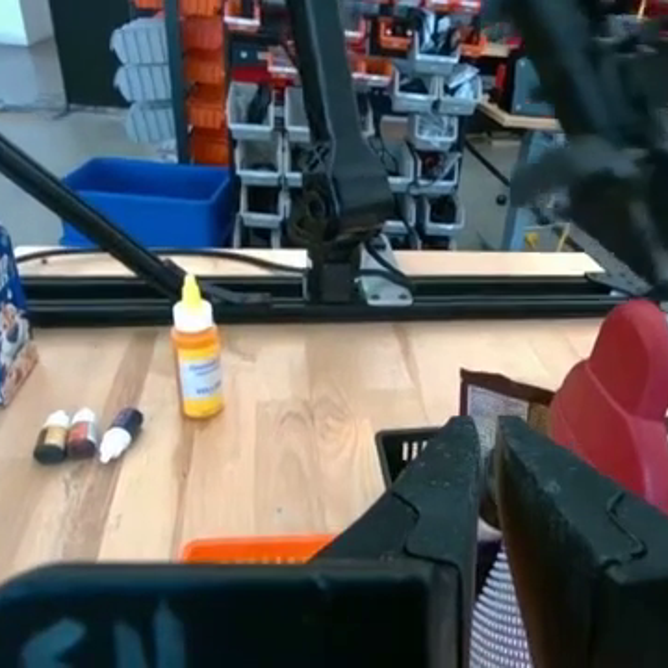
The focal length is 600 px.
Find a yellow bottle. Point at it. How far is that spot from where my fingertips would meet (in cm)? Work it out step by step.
Where the fingertips would meet: pixel (482, 440), depth ≈ 10.9 cm
Yellow bottle: pixel (195, 333), depth ≈ 44.3 cm
Ahead = object depth − fingertip depth = 44.3 − 10.9 = 33.4 cm
Right of the fingertips ≈ -17.9 cm
Down from the fingertips ≈ -2.3 cm
Total distance = √(ahead² + right² + down²) = √(33.4² + (-17.9)² + (-2.3)²) = 38.0 cm
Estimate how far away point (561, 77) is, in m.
0.361
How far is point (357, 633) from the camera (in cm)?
3.6
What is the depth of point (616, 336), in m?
0.198
